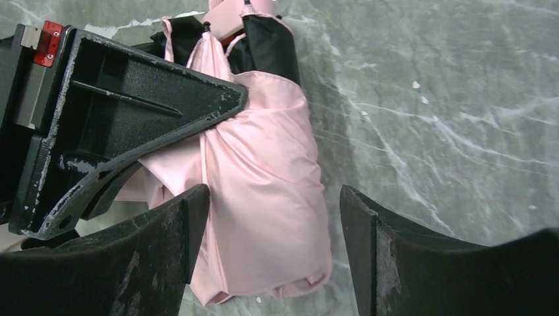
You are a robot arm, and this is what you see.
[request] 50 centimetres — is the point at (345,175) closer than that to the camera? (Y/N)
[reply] Y
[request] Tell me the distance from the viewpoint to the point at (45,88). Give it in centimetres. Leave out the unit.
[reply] 12
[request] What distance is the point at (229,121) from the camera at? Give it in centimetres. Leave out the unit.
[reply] 15
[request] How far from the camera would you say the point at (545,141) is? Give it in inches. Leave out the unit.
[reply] 6
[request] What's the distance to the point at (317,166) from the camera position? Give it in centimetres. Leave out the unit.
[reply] 15
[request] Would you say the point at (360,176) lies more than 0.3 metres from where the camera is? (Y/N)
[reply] N
